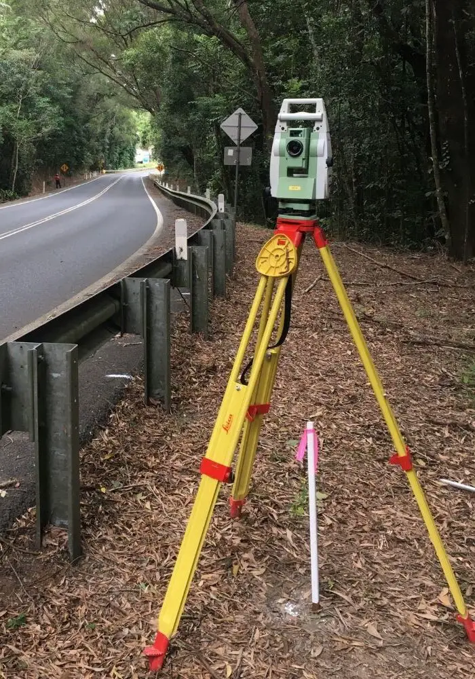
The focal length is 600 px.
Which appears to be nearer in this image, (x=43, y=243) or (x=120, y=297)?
(x=120, y=297)

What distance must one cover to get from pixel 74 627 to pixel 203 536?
69cm

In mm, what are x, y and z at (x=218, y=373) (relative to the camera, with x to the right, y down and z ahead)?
(-162, 297, 5199)

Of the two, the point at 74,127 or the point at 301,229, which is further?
the point at 74,127

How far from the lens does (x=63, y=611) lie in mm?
2506

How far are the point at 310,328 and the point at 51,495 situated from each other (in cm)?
419

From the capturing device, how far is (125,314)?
4.27 m

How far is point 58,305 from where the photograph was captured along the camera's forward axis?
7766mm

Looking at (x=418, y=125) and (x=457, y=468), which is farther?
(x=418, y=125)

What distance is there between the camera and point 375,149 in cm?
1393

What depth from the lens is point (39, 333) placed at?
3.13 meters

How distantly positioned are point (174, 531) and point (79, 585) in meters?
0.56

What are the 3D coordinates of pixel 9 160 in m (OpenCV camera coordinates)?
(-15.05, -11.79, 39.53)

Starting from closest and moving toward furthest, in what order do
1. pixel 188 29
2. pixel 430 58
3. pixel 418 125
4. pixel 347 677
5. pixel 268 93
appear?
pixel 347 677 < pixel 430 58 < pixel 418 125 < pixel 268 93 < pixel 188 29

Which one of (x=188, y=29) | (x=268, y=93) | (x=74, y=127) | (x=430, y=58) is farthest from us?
(x=74, y=127)

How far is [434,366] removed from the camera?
5.48 metres

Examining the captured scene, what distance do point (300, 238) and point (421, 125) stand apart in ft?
41.3

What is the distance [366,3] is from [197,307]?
342 inches

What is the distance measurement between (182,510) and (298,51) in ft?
52.5

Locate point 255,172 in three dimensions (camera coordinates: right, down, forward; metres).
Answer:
(0.71, -6.56, 23.53)

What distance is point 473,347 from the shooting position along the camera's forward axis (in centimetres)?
593

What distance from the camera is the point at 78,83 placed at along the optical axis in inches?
2180

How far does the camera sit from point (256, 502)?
338cm
